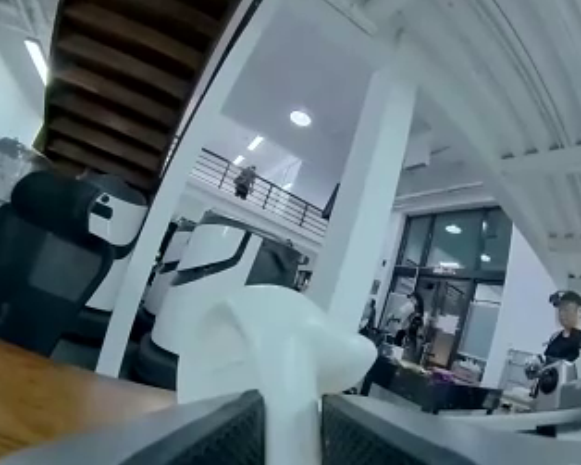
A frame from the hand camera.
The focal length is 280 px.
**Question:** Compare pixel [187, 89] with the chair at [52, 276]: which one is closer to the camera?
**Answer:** chair at [52, 276]

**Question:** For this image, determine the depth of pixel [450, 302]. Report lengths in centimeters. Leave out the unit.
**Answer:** 632.2

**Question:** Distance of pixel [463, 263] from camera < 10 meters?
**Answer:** yes

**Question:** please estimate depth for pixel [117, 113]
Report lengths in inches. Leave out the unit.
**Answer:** 87.0

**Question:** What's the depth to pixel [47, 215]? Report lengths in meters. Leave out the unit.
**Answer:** 0.676

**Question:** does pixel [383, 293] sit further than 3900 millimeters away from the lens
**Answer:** yes

